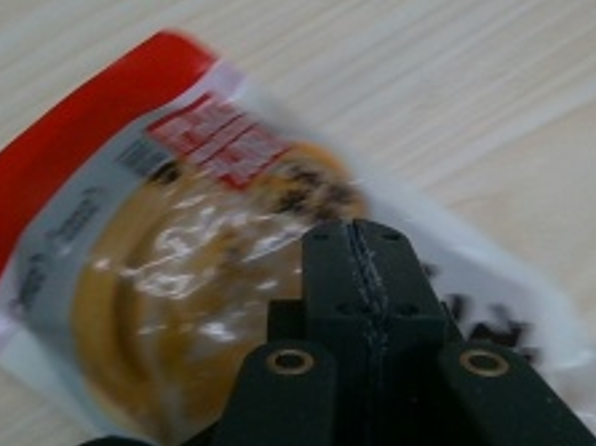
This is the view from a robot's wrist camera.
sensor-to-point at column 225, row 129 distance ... 14.5cm
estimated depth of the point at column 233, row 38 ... 17.2cm
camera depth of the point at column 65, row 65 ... 17.2cm
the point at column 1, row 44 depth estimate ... 17.6cm
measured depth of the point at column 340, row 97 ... 16.3cm
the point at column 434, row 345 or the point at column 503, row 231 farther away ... the point at column 503, row 231
